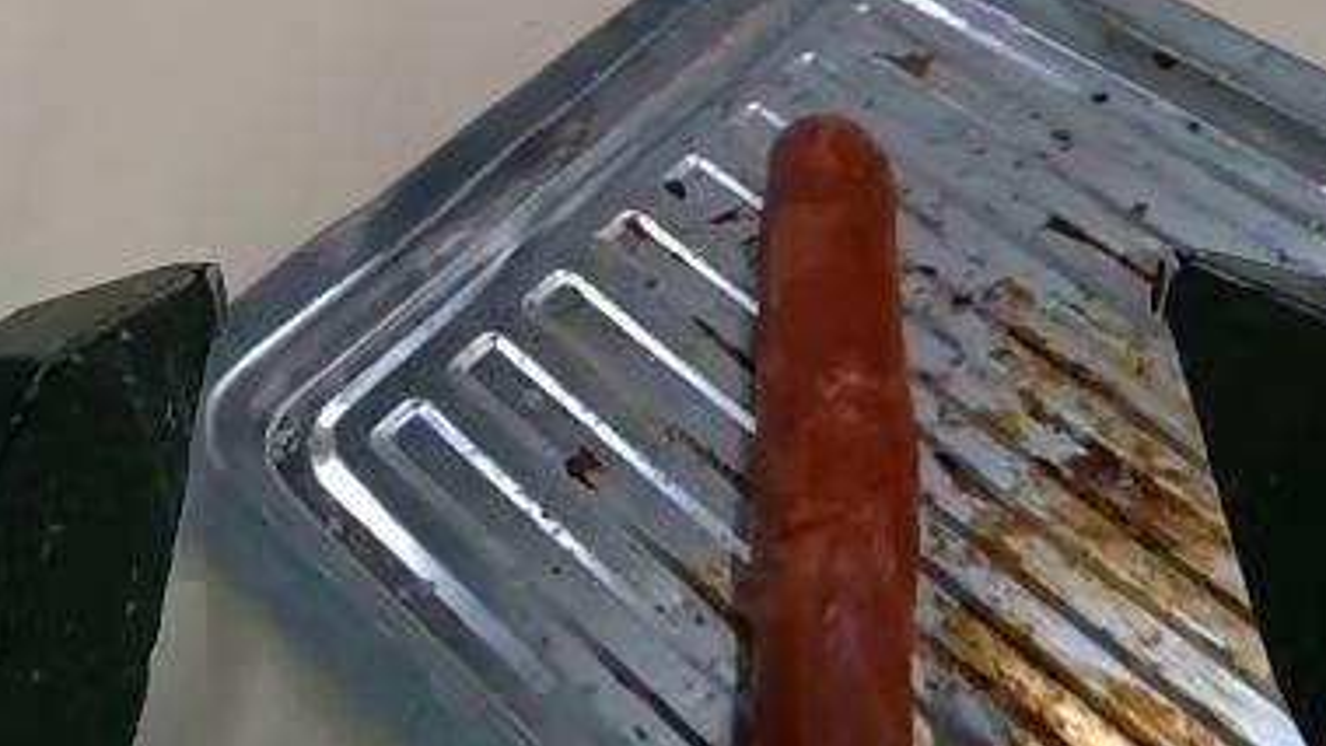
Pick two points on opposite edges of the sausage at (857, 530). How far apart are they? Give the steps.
True size ~ 1.8 cm
Edge pixels: (753, 530), (918, 530)
Size in the image = 918 - 753 = 165 px
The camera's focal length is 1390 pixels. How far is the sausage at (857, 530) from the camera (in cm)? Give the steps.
Distance from the camera = focal length * true size / size in the image = 1390 * 1.8 / 165 = 15.2 cm
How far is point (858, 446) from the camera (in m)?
0.151
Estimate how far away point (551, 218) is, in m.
0.187
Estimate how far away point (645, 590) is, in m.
0.152
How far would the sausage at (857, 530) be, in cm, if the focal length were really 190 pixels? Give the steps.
Distance from the camera = focal length * true size / size in the image = 190 * 1.8 / 165 = 2.1 cm
